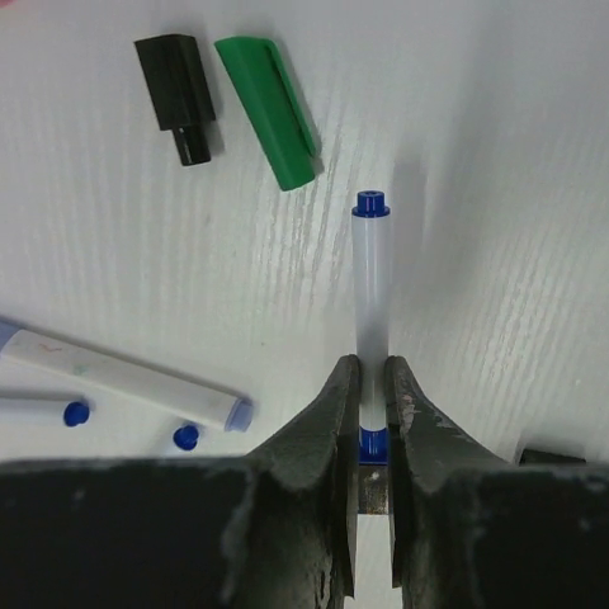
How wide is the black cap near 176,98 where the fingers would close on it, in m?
0.015 metres
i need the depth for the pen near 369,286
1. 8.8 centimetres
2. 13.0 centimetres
2
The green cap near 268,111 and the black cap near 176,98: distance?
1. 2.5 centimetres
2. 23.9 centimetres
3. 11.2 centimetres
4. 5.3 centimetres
1
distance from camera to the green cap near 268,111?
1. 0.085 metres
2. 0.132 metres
2
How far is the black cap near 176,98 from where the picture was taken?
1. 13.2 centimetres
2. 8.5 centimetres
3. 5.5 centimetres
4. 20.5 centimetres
1
